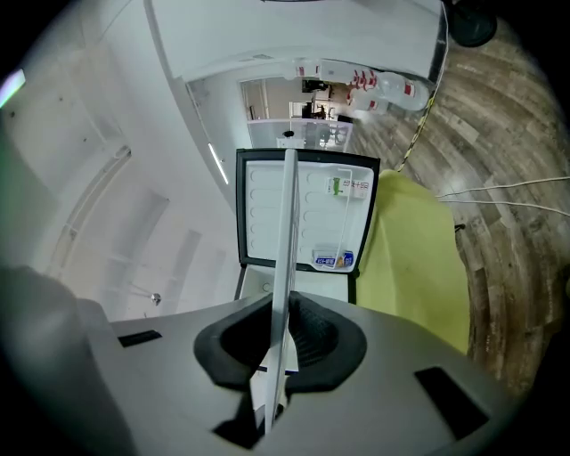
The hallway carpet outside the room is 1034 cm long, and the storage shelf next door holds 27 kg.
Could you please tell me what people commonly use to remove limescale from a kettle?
White vinegar or citric acid.

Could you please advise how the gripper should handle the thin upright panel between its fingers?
Grip gently and avoid bending it.

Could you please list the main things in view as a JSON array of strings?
["black gripper fingers", "thin white panel", "white lining with a dark border", "yellow sheet", "clear bottles with red markings", "wood-look floor", "white cables"]

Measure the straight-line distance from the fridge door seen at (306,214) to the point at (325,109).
3800 mm.

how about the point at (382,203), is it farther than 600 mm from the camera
No.

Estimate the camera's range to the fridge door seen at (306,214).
413 mm.

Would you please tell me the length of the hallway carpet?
The hallway carpet is 1034 cm long.

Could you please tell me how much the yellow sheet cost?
I can't tell from the photo.

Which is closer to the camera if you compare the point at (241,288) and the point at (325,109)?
The point at (241,288).

